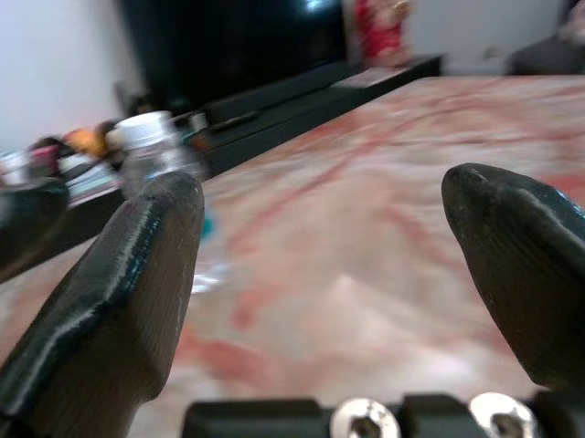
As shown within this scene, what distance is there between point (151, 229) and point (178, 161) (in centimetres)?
20.8

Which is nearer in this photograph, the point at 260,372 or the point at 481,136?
the point at 260,372

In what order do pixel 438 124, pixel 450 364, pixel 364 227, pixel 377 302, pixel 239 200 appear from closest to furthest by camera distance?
1. pixel 450 364
2. pixel 377 302
3. pixel 364 227
4. pixel 239 200
5. pixel 438 124

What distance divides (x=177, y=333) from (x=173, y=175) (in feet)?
0.127

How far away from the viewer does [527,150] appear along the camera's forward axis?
1.277ft

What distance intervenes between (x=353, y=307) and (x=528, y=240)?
6.90 inches

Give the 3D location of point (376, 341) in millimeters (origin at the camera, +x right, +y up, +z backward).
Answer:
(50, -73, -205)

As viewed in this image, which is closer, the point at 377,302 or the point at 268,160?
the point at 377,302

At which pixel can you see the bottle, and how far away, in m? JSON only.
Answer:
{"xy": [154, 154], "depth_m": 0.253}

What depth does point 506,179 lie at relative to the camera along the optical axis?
0.256ft

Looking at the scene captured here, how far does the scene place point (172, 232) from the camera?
73 millimetres

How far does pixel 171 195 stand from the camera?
78 millimetres

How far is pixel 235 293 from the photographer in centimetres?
26.7

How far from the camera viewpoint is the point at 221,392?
0.194m

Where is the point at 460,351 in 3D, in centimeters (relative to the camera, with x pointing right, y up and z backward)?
(9.0, -7.3, -18.8)

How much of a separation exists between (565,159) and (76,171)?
3.535ft

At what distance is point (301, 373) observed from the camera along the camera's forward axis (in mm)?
196

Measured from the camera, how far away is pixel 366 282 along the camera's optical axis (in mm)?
250
